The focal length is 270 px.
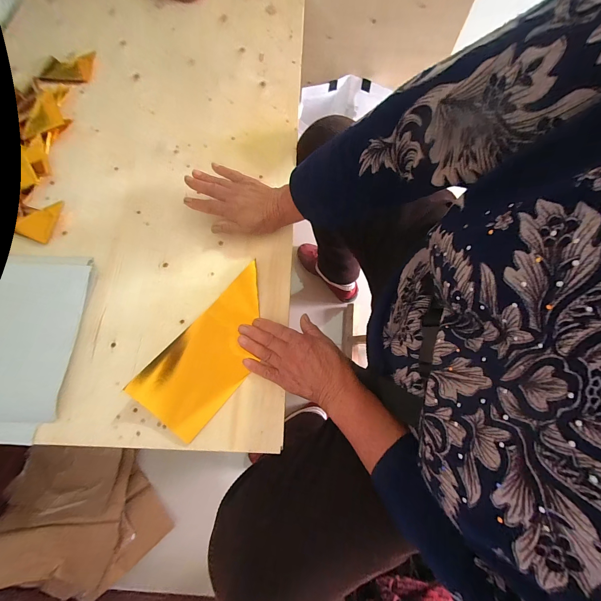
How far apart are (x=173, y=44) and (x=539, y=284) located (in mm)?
806

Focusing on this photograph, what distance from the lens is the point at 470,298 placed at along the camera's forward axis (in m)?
0.195

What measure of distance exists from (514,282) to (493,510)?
5.42 inches

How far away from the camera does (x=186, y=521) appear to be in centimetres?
67.1

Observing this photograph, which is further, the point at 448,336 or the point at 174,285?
the point at 174,285

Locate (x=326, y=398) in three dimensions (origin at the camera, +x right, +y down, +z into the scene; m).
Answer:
(0.032, 0.121, 0.337)

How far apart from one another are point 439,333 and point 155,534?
837mm

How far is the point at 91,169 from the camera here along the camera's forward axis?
0.485m

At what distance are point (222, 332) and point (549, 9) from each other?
1.342 feet

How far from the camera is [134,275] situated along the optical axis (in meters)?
0.425

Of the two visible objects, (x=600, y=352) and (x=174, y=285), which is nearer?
(x=600, y=352)

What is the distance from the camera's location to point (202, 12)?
24.52 inches

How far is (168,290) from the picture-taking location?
16.56 inches

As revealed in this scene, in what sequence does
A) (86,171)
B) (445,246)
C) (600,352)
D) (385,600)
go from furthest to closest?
(86,171), (385,600), (445,246), (600,352)

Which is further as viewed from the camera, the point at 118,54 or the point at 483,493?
the point at 118,54

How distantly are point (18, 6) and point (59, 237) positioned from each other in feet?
2.239

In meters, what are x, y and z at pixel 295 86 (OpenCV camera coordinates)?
(-0.009, -0.427, 0.547)

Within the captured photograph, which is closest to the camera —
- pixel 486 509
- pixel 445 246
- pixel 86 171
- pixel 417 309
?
pixel 486 509

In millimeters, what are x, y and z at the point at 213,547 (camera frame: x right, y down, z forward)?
(-101, 286, 318)

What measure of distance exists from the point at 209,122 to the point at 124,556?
3.184 feet

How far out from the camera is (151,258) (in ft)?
1.420

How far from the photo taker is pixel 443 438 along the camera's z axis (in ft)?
0.647

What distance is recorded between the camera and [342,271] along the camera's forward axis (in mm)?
703
